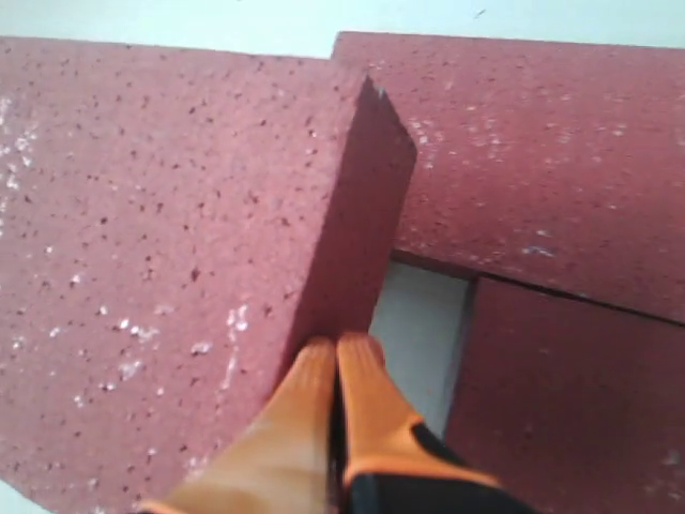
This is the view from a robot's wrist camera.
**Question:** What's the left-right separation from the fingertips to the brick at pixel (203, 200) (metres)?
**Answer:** My estimate is 0.032 meters to the left.

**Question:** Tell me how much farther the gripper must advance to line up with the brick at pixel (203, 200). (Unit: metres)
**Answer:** 0.018 meters forward.

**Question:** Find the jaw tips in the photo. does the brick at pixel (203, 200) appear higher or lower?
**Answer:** The brick at pixel (203, 200) is higher in the photo.

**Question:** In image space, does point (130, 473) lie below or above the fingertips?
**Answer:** In the shot, point (130, 473) is below the fingertips.

